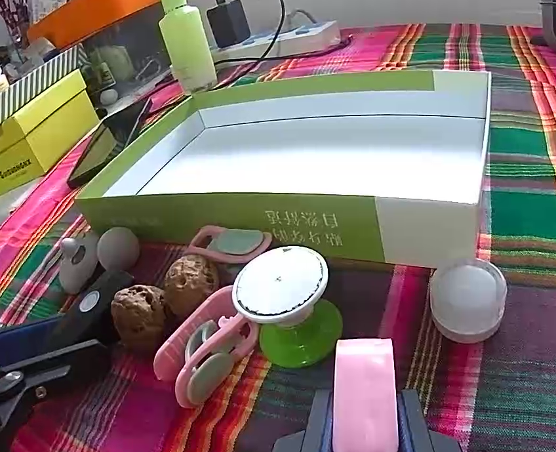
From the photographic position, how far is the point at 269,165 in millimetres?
263

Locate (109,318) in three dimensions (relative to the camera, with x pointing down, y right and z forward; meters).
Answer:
(0.039, -0.081, 0.176)

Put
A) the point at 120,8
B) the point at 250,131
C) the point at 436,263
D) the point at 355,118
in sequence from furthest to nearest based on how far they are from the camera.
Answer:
the point at 120,8
the point at 250,131
the point at 355,118
the point at 436,263

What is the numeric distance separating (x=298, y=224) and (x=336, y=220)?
18 mm

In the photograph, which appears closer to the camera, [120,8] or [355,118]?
[355,118]

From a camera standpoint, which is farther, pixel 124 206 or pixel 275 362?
pixel 124 206

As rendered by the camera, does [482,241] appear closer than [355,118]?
Yes

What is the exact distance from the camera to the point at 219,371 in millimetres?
141

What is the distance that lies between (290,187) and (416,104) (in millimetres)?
106

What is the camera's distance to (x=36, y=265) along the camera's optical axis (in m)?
0.29

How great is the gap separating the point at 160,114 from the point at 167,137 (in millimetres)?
161

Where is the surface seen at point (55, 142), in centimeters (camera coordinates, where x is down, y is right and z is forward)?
(-12.9, -31.7, 50.3)

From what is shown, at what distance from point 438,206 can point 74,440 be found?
18.3 cm

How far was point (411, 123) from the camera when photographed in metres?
0.26

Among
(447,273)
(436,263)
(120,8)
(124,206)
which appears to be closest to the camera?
(447,273)

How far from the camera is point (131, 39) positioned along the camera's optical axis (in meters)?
0.64

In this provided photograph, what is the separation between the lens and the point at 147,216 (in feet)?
0.73

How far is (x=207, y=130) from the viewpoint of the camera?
0.35 metres

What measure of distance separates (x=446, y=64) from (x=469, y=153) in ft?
0.60

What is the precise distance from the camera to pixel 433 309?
0.13 meters

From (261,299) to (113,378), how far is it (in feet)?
0.31

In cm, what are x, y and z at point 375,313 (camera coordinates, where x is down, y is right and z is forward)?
(3.4, 3.7, 14.9)

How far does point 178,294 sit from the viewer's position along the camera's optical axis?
6.39 inches
